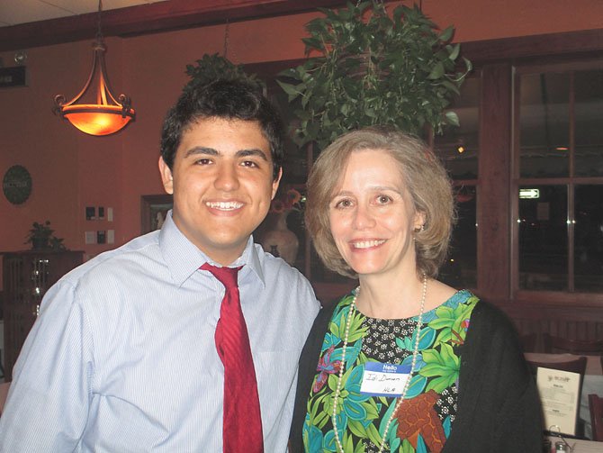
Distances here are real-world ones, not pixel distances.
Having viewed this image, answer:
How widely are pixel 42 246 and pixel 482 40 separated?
15.8 feet

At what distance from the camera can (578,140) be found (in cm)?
502

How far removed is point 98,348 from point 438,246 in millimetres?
1016

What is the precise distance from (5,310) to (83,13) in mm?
3241

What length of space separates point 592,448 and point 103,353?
1842 mm

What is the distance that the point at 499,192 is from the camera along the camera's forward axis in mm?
5160

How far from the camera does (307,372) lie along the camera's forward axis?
1605 millimetres

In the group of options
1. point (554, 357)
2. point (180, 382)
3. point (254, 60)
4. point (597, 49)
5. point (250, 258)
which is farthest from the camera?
point (254, 60)

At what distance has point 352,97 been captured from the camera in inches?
70.1

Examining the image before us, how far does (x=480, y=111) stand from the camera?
17.3ft

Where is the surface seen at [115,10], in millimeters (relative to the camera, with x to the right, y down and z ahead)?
(-1955, -2272, 5754)

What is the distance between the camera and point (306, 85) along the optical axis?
1858mm

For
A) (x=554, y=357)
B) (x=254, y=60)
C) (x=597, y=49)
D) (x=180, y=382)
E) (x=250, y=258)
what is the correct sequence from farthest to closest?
(x=254, y=60)
(x=597, y=49)
(x=554, y=357)
(x=250, y=258)
(x=180, y=382)

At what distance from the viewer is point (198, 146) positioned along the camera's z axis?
4.97 feet

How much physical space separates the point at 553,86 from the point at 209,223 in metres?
4.67

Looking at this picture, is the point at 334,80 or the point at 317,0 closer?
the point at 334,80

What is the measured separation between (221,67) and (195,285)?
3.55 meters

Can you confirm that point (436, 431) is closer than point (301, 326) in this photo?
Yes

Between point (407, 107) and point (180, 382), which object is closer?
point (180, 382)

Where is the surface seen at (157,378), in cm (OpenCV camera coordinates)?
(-36, 38, 137)

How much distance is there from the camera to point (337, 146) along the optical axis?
1.63 metres

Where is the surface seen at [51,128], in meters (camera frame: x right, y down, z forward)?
(-3.04, -1.19, 6.66)

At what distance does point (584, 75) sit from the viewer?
5016 millimetres
